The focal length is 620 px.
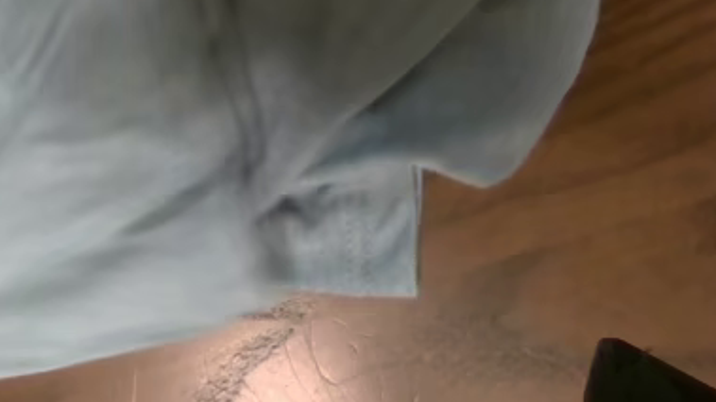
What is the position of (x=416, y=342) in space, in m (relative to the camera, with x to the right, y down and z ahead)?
(0.018, 0.044, 0.198)

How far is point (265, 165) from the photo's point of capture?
184 mm

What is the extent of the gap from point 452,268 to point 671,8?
0.096 m

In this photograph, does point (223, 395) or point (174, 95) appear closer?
point (174, 95)

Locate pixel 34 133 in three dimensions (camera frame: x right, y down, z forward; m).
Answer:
(-0.103, -0.021, 0.183)

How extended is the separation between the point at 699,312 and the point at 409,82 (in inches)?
4.34

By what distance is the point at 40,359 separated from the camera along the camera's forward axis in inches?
7.79

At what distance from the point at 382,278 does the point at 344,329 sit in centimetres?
2.1

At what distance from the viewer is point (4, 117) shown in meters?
0.183

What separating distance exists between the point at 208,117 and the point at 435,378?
0.353 feet

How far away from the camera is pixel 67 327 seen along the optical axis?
0.196 m

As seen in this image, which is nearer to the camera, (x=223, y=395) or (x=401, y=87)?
(x=401, y=87)

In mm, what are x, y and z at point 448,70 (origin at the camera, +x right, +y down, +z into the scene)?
(25, -37, 178)

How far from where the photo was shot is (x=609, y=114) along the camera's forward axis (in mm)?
185

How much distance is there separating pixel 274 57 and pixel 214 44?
19 millimetres

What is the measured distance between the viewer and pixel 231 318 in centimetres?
19.6

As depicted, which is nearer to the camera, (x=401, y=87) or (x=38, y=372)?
(x=401, y=87)

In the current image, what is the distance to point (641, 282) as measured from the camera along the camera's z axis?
194 mm

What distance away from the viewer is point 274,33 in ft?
0.585

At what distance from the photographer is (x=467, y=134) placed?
0.180 meters

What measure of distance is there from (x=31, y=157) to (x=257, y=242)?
0.078m
